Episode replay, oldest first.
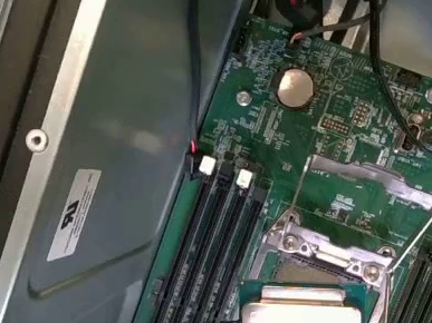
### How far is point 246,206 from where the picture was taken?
24 cm

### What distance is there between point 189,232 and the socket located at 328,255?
8 cm

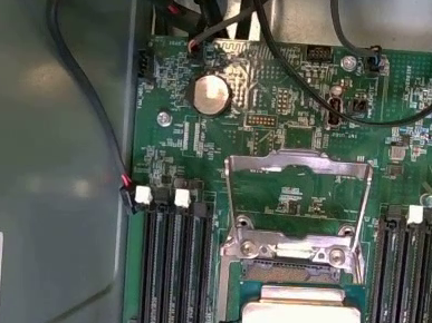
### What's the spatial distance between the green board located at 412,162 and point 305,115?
6 cm

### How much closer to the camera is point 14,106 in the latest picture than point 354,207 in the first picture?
8 cm

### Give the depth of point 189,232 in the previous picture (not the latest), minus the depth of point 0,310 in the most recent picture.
9 cm

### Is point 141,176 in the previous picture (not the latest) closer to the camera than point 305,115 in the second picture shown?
yes

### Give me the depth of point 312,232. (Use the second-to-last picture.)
22 cm

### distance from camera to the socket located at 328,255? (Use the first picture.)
22 cm

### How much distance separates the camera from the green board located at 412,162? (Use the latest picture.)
22 cm

